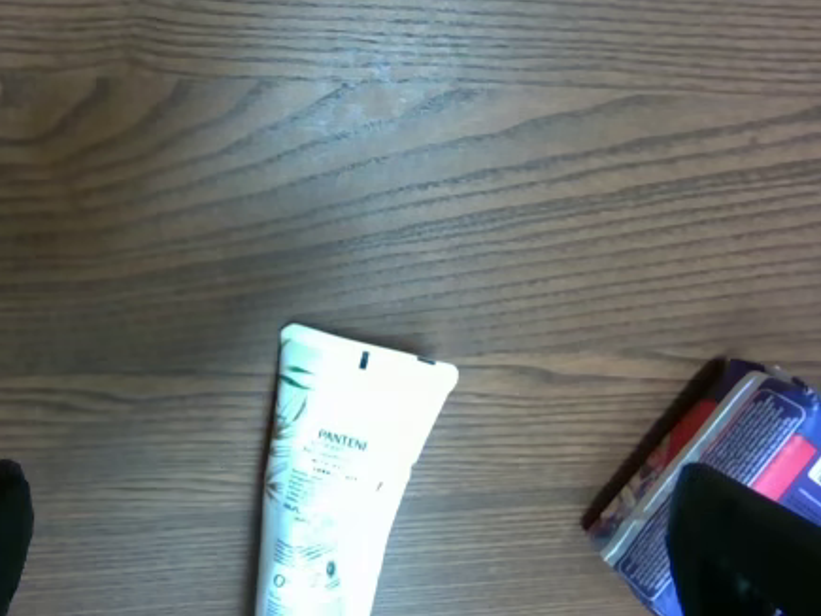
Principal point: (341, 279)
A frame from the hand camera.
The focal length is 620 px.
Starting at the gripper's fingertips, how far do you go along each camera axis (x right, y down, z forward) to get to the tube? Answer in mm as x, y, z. (10, 16, 164)
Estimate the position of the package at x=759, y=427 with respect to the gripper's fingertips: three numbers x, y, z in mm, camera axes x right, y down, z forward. (183, 31, 169)
